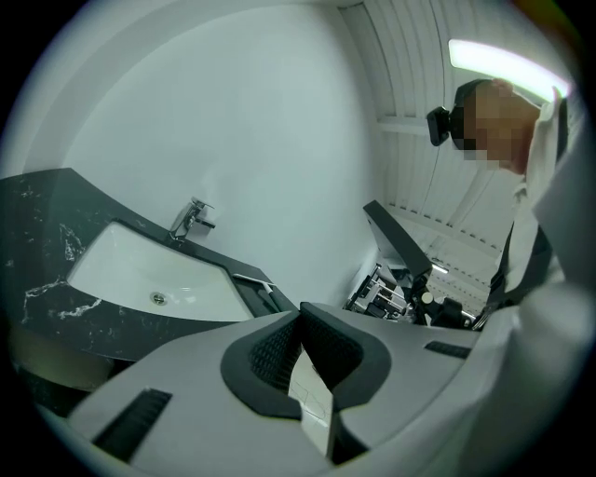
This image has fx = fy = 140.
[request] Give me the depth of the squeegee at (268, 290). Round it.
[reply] 53 cm
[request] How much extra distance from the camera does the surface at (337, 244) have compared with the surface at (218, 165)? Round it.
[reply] 102 cm
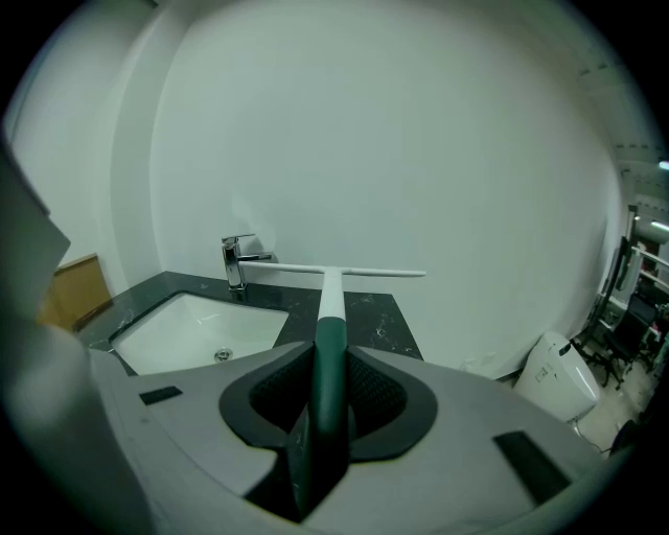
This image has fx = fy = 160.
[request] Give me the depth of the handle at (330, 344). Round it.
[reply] 10 cm
